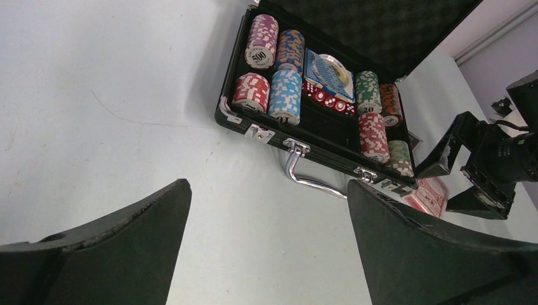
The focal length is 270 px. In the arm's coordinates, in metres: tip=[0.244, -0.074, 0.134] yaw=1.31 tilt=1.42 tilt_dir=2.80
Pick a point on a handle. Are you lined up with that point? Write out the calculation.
Handle: pixel (299, 149)
Spot straight below the gripper: (204, 236)
Gap right in the image: about 0.090 m
Gap up in the image: about 0.100 m
Image right, in the arm's axes = (cos(yaw), sin(yaw)) = (cos(1.31), sin(1.31)) = (0.258, 0.966)
Image up, in the arm's axes = (-sin(yaw), cos(yaw)) = (-0.966, 0.258)
Move = gap right * image right + gap up * image up = 0.090 * (0.258, 0.966) + 0.100 * (-0.966, 0.258) = (-0.073, 0.113) m
Target = tip + move = (0.244, -0.074) + (-0.073, 0.113) = (0.171, 0.039) m
Distance to move = sqrt((-0.073)^2 + 0.113^2) = 0.135 m
Lined up (within 0.02 m)? 0.135 >= 0.02, so no
